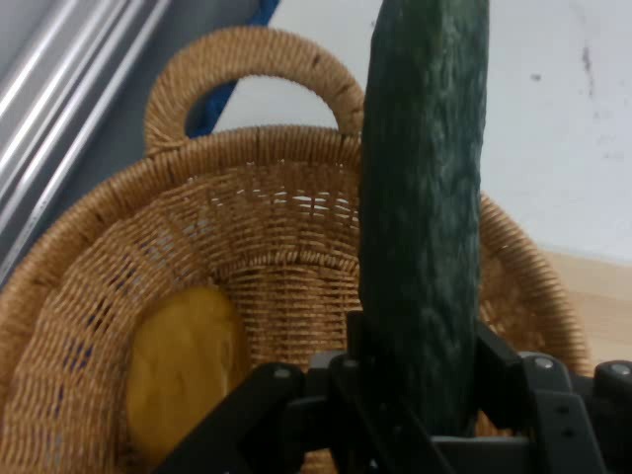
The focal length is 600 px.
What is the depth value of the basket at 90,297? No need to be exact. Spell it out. twenty-eight centimetres
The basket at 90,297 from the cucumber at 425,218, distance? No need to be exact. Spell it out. twenty centimetres
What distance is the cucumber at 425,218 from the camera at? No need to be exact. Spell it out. thirteen centimetres
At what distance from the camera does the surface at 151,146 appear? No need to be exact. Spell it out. twenty-eight centimetres
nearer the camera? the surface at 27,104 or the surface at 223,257 the surface at 223,257
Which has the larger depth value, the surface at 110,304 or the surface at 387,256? the surface at 110,304
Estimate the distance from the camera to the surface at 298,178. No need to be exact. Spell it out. thirty centimetres
